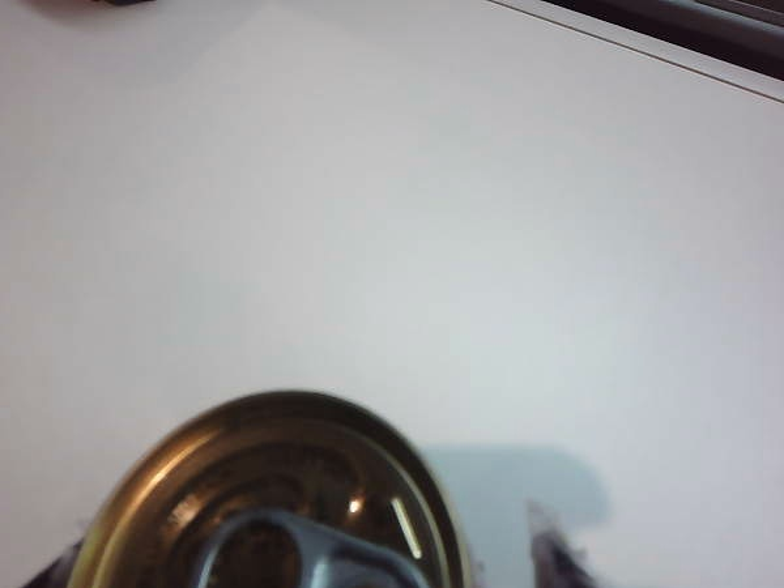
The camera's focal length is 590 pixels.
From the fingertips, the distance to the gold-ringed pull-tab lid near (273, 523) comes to 2.0 centimetres.
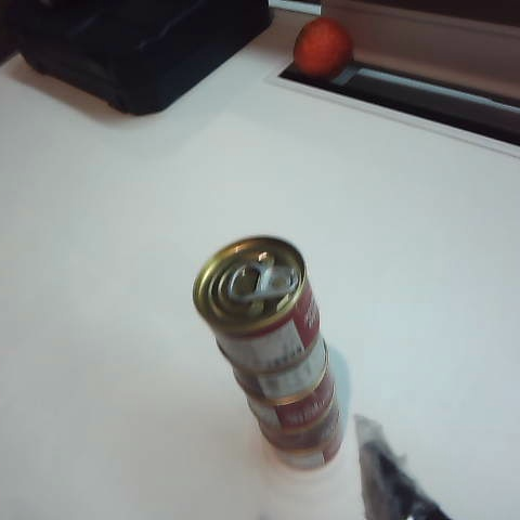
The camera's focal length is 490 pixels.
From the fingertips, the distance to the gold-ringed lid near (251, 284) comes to 13.5 centimetres.
